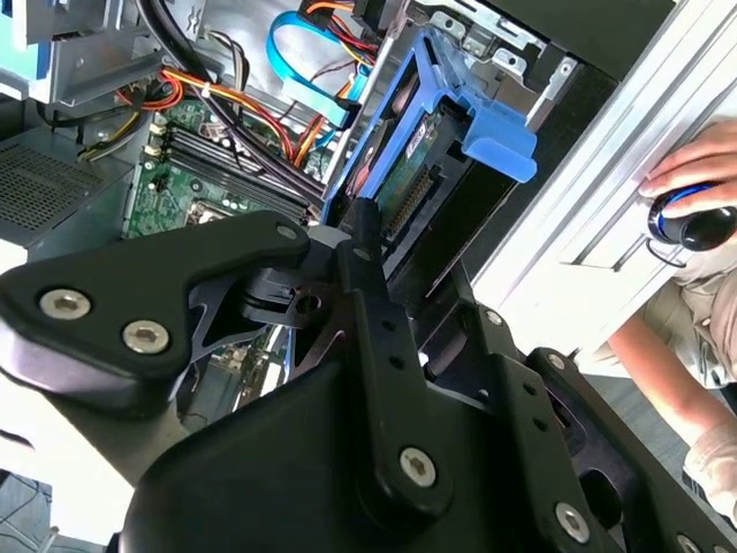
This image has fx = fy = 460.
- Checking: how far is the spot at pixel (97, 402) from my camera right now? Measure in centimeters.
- About 6.4 cm.
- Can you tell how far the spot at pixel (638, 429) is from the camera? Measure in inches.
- About 76.4 in.
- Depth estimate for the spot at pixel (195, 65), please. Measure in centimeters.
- About 28.6 cm.
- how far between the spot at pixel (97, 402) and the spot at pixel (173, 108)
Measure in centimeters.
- About 37.5 cm.
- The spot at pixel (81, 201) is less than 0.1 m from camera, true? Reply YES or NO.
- NO.
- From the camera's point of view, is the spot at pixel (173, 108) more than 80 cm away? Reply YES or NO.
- NO.
